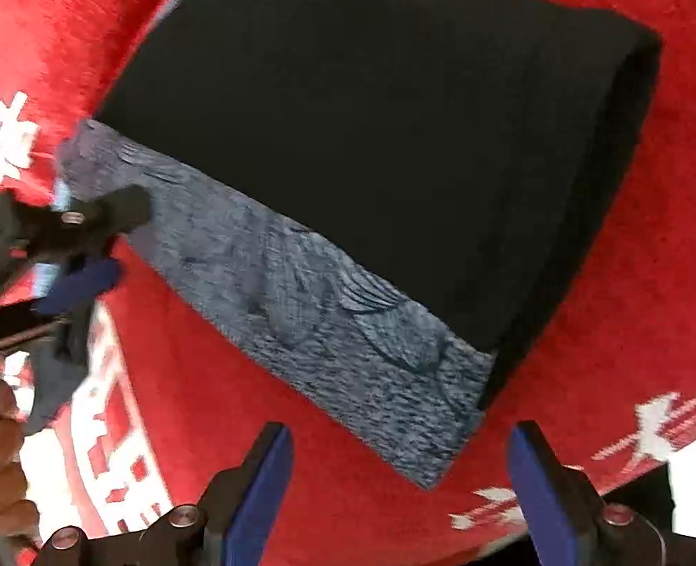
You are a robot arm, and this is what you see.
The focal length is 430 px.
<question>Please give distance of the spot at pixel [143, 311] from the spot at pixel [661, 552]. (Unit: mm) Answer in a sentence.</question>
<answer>The actual distance between the spot at pixel [143, 311] and the spot at pixel [661, 552] is close to 306 millimetres.</answer>
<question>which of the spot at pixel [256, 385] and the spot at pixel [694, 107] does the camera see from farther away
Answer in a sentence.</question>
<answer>Out of the spot at pixel [256, 385] and the spot at pixel [694, 107], the one further from the camera is the spot at pixel [256, 385].</answer>
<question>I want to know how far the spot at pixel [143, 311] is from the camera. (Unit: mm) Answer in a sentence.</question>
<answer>The spot at pixel [143, 311] appears at a camera distance of 281 millimetres.</answer>
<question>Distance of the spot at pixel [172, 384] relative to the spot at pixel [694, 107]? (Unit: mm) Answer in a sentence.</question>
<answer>The segment joining the spot at pixel [694, 107] and the spot at pixel [172, 384] has a length of 302 millimetres.</answer>
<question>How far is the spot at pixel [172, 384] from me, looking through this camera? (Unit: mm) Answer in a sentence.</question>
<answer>The estimated depth of the spot at pixel [172, 384] from the camera is 258 millimetres.</answer>
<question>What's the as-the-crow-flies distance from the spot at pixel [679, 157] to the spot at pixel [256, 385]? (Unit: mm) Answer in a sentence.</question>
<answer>Between the spot at pixel [679, 157] and the spot at pixel [256, 385], the distance is 208 millimetres.</answer>
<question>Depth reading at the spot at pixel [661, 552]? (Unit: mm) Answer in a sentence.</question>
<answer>Measured from the camera, the spot at pixel [661, 552] is 48 millimetres away.</answer>
